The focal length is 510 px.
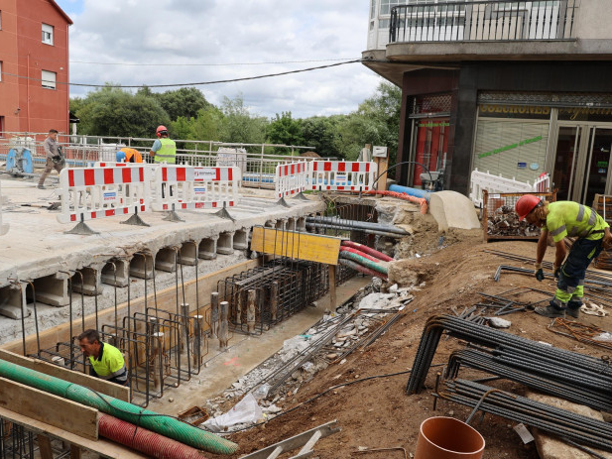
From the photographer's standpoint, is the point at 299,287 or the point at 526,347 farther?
the point at 299,287

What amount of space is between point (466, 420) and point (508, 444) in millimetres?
338

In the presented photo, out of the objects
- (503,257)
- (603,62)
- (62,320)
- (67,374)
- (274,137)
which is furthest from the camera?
(274,137)

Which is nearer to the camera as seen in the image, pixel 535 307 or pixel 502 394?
pixel 502 394

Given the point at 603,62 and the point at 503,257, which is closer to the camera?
the point at 503,257

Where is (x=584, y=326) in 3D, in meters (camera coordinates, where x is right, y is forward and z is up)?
(3.36, 6.28, -1.17)

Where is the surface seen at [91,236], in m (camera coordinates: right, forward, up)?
(-3.85, 9.10, -0.13)

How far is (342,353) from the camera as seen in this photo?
826 centimetres

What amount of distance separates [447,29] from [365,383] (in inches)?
532

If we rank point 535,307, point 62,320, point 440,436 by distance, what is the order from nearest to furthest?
point 440,436
point 535,307
point 62,320

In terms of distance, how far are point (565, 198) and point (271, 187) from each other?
982cm

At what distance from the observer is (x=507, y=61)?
15.4 meters

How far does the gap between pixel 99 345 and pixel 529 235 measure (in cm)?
906

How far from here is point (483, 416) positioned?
4.21 m

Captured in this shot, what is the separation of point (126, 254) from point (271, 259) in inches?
208

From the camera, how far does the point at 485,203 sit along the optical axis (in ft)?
36.4

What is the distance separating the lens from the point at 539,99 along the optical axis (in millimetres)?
15523

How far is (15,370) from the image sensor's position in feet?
16.0

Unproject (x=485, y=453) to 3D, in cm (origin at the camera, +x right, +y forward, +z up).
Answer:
(133, 386, -167)

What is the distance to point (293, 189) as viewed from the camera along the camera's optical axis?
50.4 ft

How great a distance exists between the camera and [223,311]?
413 inches

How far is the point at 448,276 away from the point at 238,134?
40257mm

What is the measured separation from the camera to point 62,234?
29.8 ft
